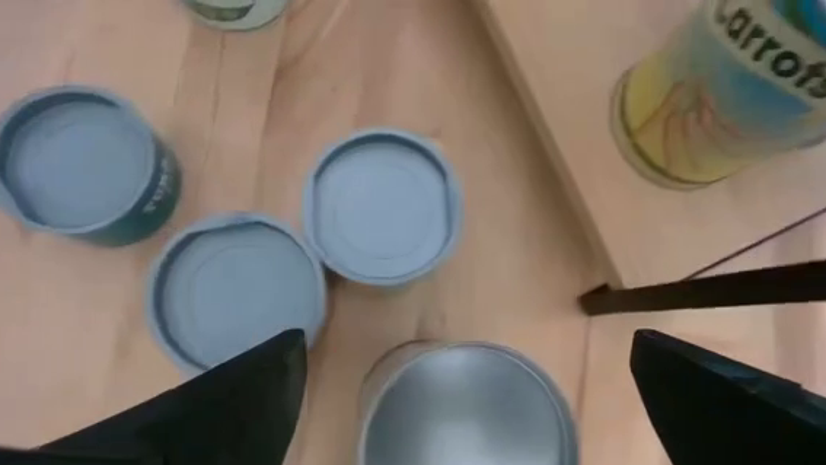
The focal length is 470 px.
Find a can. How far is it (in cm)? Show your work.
Position in the image: (80, 169)
Edge pixels: (66, 233), (101, 90)
Size in pixels = √((101 - 66)² + (233 - 90)²) = 147 px
True size ≈ 6.2 cm
Distance from the camera = focal length · true size / size in pixels = 470 · 6.2 / 147 = 19.8 cm
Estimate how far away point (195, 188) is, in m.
0.231
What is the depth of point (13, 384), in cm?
20.5
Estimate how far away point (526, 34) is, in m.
0.217
